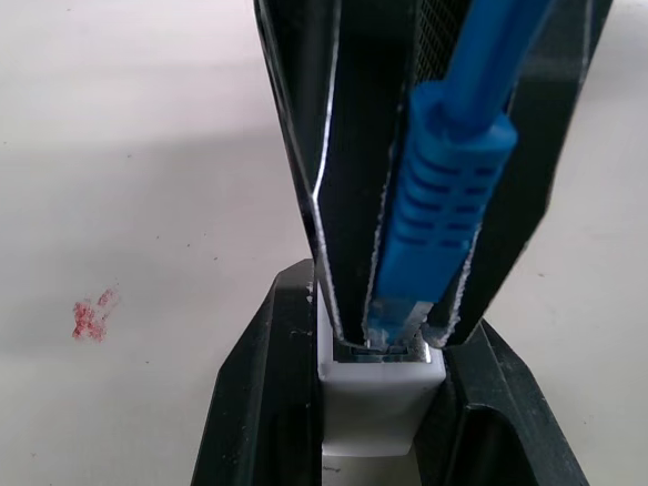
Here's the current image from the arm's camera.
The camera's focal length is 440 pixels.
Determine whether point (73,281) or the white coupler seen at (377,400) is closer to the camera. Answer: the white coupler seen at (377,400)
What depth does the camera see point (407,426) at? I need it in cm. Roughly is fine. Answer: roughly 7 centimeters
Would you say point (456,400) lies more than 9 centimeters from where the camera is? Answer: no
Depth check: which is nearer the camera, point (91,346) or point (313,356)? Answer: point (313,356)
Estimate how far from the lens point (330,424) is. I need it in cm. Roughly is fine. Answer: roughly 7 centimeters
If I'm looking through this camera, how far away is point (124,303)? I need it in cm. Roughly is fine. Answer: roughly 11 centimeters
